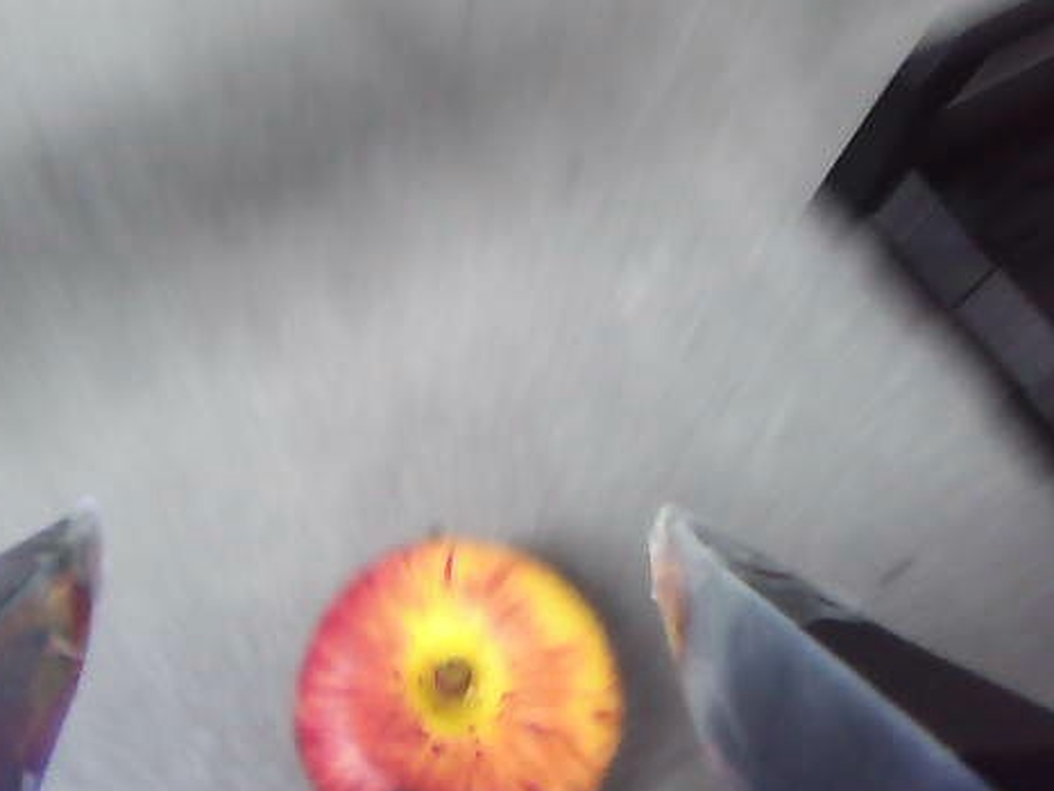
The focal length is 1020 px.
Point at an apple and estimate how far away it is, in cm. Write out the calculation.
Location: (461, 674)
Edges: (312, 643), (613, 752)
Apparent span = sqrt((613 - 312)^2 + (752 - 643)^2) = 320 px
Physical span: about 6.5 cm
Distance = focal length * physical span / apparent span = 1020 * 6.5 / 320 = 20.7 cm
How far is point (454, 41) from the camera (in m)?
0.342
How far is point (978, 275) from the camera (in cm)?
27.5
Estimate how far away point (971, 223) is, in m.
0.272
